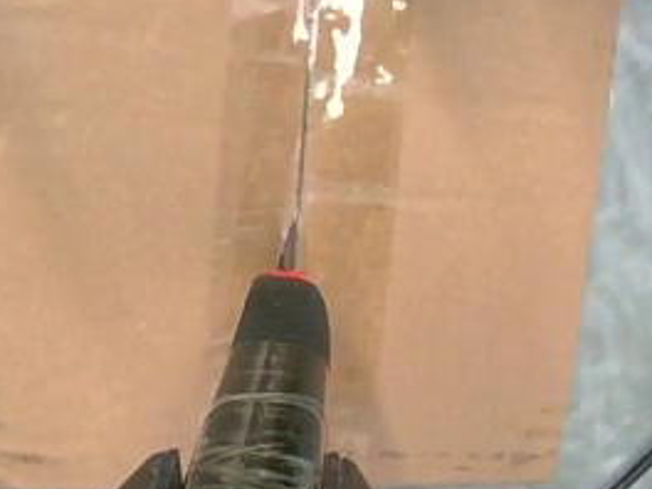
<question>what is distance between pixel (100, 458) and pixel (324, 468)
Use cm.</question>
<answer>11 cm</answer>
<question>How far is pixel (524, 50) from where the picture was taken, in cm?</question>
<answer>25 cm</answer>
<question>quick q: pixel (272, 211) under 20 cm from the cam?</question>
<answer>No</answer>
<question>What's the distance to pixel (324, 468) from the camera position, in cm?</question>
<answer>14 cm</answer>
